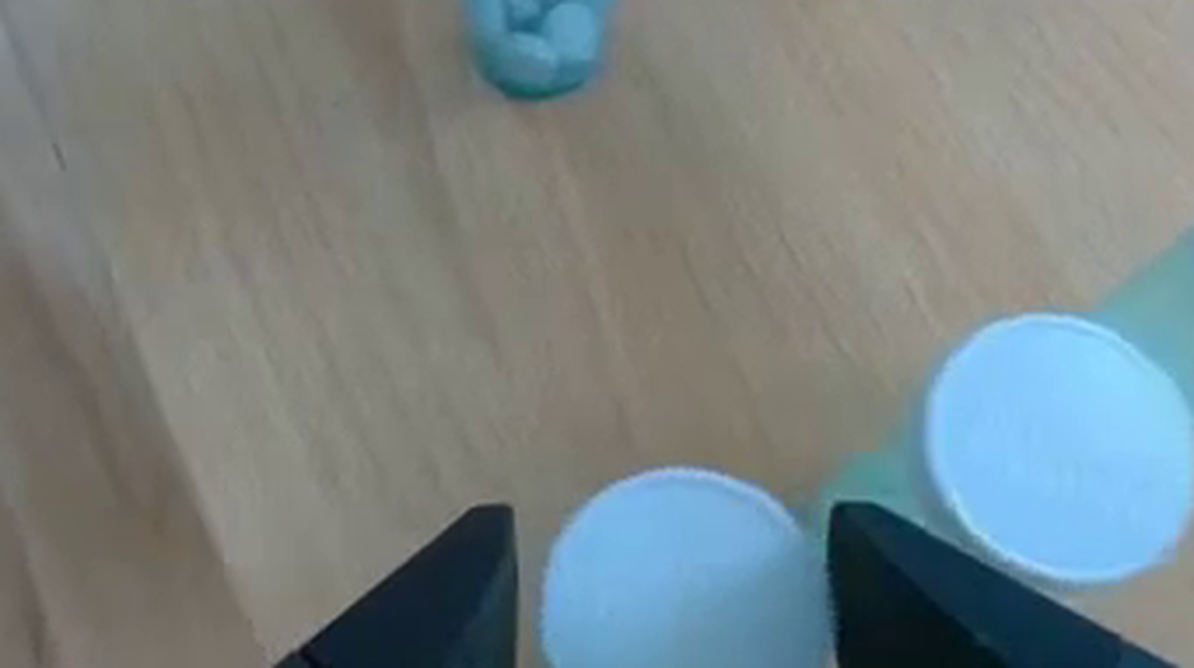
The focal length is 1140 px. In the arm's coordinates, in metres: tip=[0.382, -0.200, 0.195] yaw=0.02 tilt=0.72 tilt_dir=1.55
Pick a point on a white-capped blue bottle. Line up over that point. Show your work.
White-capped blue bottle: pixel (674, 613)
Where the gripper would land: (694, 546)
Gap right in the picture ≈ -0.002 m
Gap up in the picture ≈ -0.008 m
Picture right, in the arm's axes = (cos(yaw), sin(yaw)) = (cos(0.02), sin(0.02)) = (1.000, 0.020)
Picture up, in the arm's axes = (-sin(yaw), cos(yaw)) = (-0.020, 1.000)
Move = gap right × picture right + gap up × picture up = -0.002 × (1.000, 0.020) + (-0.008) × (-0.020, 1.000) = (-0.002, -0.008) m
Goal = tip + move = (0.382, -0.200) + (-0.002, -0.008) = (0.380, -0.208) m
Distance to move = √((-0.002)² + (-0.008)²) = 0.008 m
Lined up before the move (within 0.02 m)? 0.008 < 0.02, so yes
